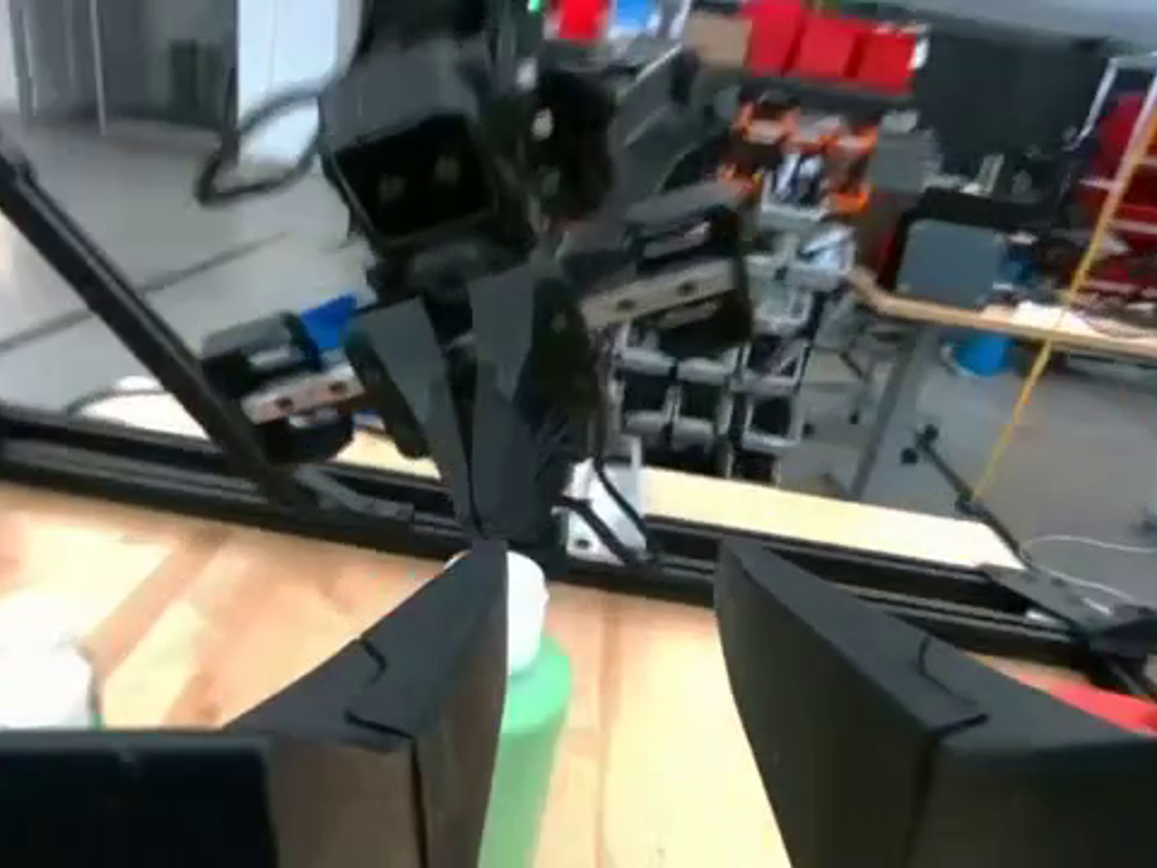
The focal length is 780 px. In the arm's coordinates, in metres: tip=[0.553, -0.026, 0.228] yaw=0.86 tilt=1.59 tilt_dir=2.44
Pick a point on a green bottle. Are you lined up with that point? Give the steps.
Green bottle: at (526, 688)
Going straight down, the gripper lands: below the picture
Gap right in the picture ~ -0.002 m
Gap up in the picture ~ 0.072 m
Picture right, in the arm's axes = (cos(yaw), sin(yaw)) = (cos(0.86), sin(0.86)) = (0.652, 0.758)
Picture up, in the arm's axes = (-sin(yaw), cos(yaw)) = (-0.758, 0.652)
Move = gap right * picture right + gap up * picture up = -0.002 * (0.652, 0.758) + 0.072 * (-0.758, 0.652) = (-0.056, 0.045) m
Goal = tip + move = (0.553, -0.026) + (-0.056, 0.045) = (0.497, 0.019) m
Length of the move = sqrt((-0.056)**2 + 0.045**2) = 0.072 m
Lined up (within 0.02 m)? 0.072 >= 0.02, so no
